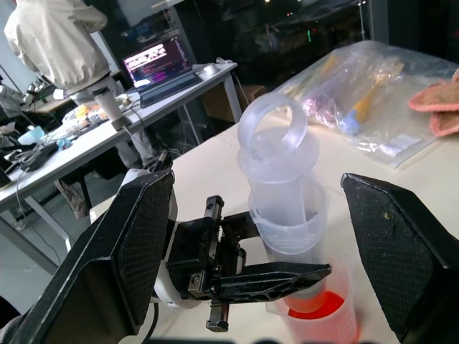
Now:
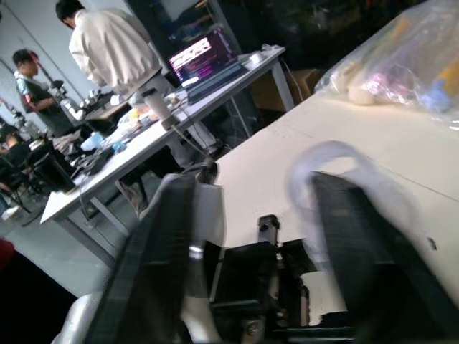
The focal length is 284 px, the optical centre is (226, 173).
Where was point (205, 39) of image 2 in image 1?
[161, 45]
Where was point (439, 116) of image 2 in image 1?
[351, 138]
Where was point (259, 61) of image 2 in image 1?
[213, 73]
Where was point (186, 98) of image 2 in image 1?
[138, 100]
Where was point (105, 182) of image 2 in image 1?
[45, 179]
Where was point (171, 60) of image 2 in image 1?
[126, 61]
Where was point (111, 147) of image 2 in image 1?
[55, 144]
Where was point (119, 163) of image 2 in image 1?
[64, 160]
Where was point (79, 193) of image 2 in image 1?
[16, 189]
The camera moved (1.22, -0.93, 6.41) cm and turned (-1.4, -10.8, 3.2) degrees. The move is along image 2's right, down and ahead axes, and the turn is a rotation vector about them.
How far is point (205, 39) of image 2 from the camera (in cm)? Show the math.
In image 1: (161, 45)
Lens distortion: small
Without the rotation = (161, 45) rotated by (1.4, 10.8, -3.2) degrees = (208, 42)
Shift in x = 208 − 205 = 3 px, too small to triangulate
Depth by eye ≈ 156.1 cm
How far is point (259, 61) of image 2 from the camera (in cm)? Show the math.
In image 1: (213, 73)
Lens distortion: small
Without the rotation = (213, 73) rotated by (1.4, 10.8, -3.2) degrees = (261, 64)
Shift in y = 64 − 61 = 3 px, too small to triangulate
Depth by eye ≈ 145.2 cm
